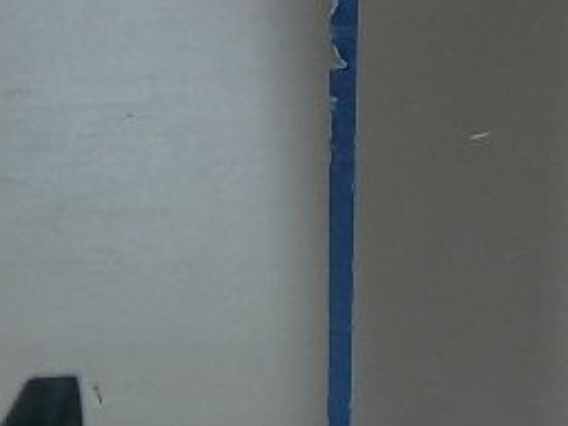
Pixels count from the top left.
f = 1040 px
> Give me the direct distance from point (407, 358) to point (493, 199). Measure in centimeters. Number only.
8.0
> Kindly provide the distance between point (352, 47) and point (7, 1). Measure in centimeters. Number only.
12.1
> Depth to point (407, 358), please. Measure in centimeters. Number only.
42.7
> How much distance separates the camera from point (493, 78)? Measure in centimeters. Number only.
36.6
